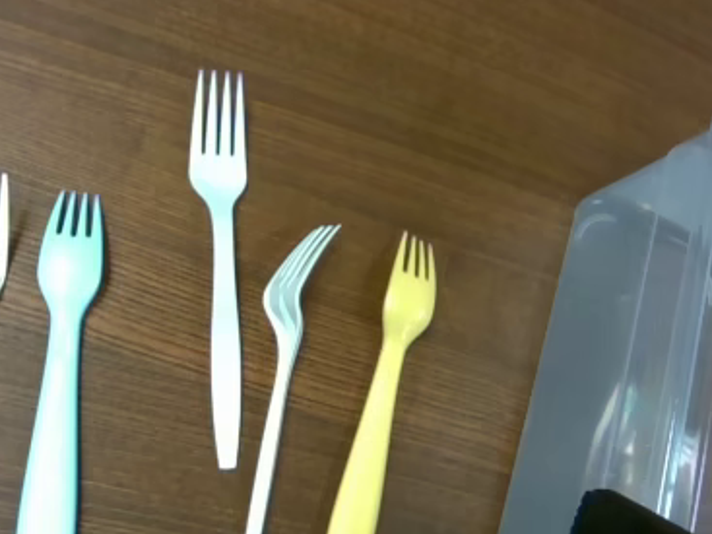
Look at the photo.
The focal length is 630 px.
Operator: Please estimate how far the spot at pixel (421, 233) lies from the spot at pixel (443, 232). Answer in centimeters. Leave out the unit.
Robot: 1.3
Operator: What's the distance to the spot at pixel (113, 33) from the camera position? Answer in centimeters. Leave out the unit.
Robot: 29.2
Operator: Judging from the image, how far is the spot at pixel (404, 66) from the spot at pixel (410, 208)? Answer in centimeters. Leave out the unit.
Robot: 8.0
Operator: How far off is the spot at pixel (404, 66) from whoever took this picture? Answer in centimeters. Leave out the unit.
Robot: 35.2
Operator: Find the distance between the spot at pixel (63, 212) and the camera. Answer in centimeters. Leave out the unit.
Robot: 26.2
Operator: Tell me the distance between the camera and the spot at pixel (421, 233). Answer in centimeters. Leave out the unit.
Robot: 33.2
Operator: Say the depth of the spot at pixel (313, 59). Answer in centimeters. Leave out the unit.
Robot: 33.1
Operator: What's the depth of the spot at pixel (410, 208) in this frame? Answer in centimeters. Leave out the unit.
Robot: 33.3
